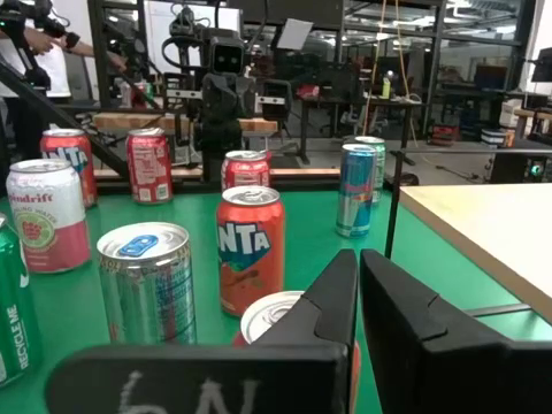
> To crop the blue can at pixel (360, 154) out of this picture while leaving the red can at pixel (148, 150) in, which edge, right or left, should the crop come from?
Right
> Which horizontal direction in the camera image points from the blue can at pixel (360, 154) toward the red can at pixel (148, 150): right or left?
Left
